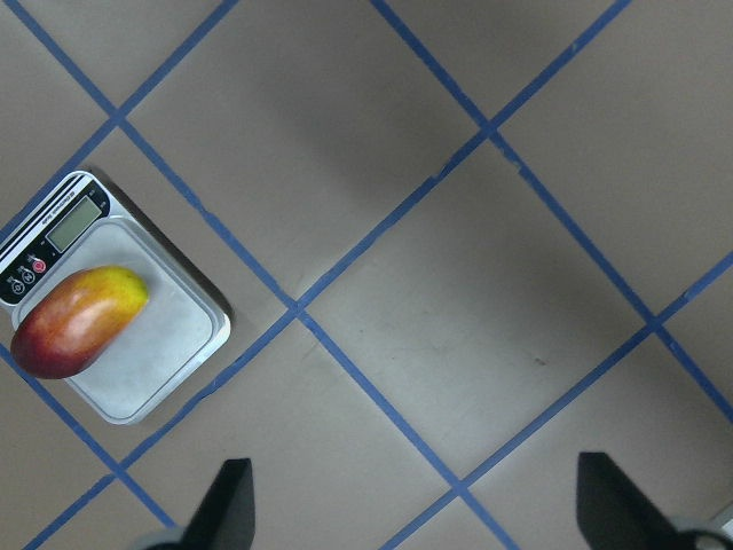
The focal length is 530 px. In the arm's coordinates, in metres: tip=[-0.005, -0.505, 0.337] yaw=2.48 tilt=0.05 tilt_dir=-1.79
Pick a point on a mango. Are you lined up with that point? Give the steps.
Mango: at (72, 325)
Spot straight below the gripper: (394, 313)
Error right in the picture: about -0.254 m
Error up in the picture: about 0.007 m (measured in the arm's xy plane; from this camera angle, the point appears below the landing spot)
Picture right, in the arm's axes = (cos(yaw), sin(yaw)) = (cos(2.48), sin(2.48)) = (-0.789, 0.614)
Picture up, in the arm's axes = (-sin(yaw), cos(yaw)) = (-0.614, -0.789)
Move = error right * picture right + error up * picture up = -0.254 * (-0.789, 0.614) + 0.007 * (-0.614, -0.789) = (0.196, -0.161) m
Goal = tip + move = (-0.005, -0.505) + (0.196, -0.161) = (0.191, -0.666) m
Distance to move = sqrt(0.196^2 + (-0.161)^2) = 0.254 m
Lined up (within 0.02 m)? 0.254 >= 0.02, so no
